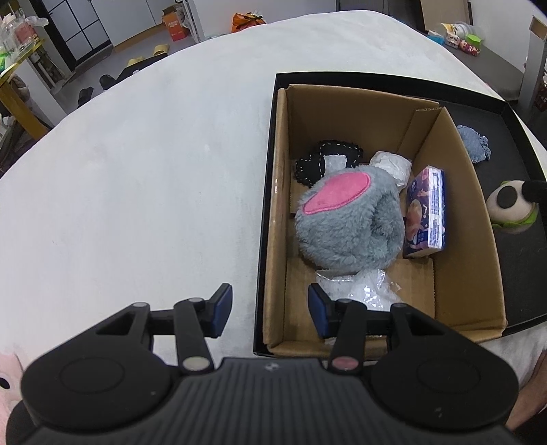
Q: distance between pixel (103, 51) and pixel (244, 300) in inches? 126.7 in
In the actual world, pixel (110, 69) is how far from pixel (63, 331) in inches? 90.5 in
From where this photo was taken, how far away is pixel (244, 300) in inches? 8.9 in
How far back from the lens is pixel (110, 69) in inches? 61.7 in
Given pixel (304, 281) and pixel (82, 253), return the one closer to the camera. pixel (304, 281)
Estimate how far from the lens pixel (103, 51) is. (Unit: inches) 74.1 in
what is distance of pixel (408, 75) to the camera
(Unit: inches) 13.4 in
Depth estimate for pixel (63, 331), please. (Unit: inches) 9.0 in
